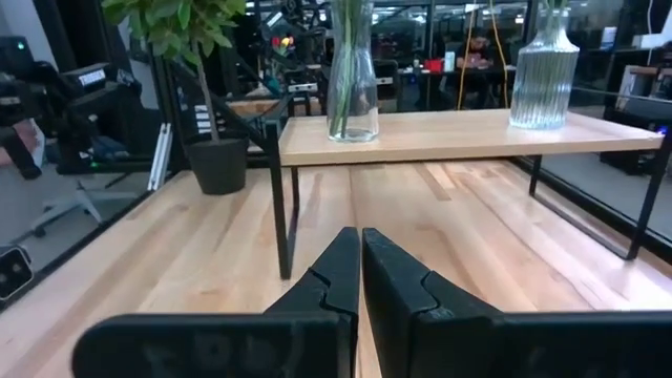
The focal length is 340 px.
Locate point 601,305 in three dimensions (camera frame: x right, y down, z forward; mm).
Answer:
(260, 116, 329)

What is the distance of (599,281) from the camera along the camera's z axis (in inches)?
14.19

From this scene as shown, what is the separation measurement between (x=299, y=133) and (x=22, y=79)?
23.33 inches

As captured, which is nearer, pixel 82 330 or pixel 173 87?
pixel 82 330

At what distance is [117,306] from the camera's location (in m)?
0.35

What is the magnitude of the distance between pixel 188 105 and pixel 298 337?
2.510ft

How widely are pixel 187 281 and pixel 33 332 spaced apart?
139 millimetres

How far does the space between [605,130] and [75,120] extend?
3.029ft

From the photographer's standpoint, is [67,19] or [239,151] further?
[67,19]

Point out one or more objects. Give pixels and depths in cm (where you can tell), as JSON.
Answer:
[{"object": "ribbed glass vase", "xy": [545, 78]}, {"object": "board", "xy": [452, 130], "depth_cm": 40.0}]

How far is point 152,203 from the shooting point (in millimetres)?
593

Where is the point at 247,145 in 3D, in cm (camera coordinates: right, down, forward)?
(-15.8, -7.4, 62.3)

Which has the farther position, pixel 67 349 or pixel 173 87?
pixel 173 87

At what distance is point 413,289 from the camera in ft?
0.22

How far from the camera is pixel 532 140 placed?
35.2 cm

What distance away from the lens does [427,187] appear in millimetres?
619

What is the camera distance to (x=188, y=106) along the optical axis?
2.344 feet

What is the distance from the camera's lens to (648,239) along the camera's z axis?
40.8 cm
